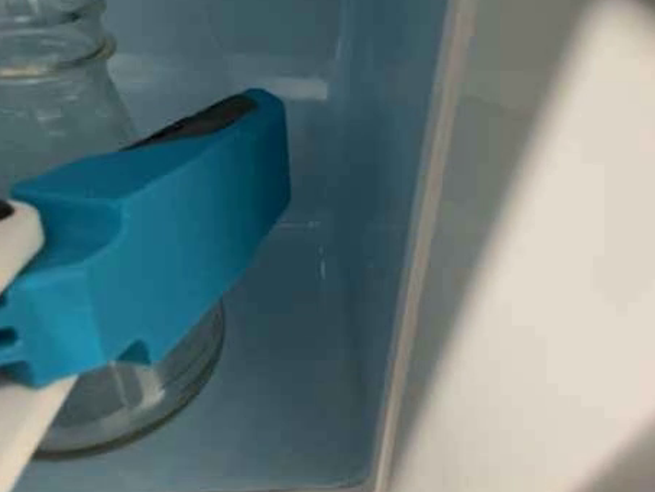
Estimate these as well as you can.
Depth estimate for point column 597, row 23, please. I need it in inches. 2.5 inches
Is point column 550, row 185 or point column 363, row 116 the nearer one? point column 550, row 185
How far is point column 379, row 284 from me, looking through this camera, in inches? 7.1 inches
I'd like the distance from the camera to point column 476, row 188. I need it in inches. 4.0 inches
